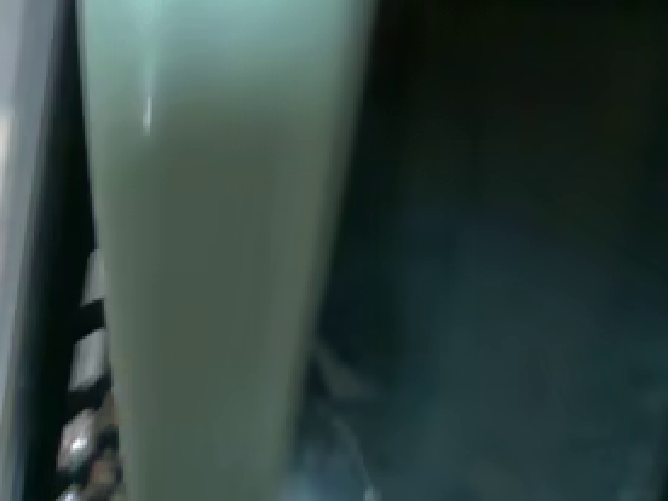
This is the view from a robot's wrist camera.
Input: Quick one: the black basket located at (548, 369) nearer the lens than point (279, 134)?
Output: Nope
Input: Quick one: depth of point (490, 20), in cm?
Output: 16.1 centimeters
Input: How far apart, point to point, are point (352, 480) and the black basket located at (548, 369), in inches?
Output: 1.9 inches
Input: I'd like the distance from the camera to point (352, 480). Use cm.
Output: 17.6 centimeters
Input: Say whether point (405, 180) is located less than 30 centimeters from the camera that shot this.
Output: Yep
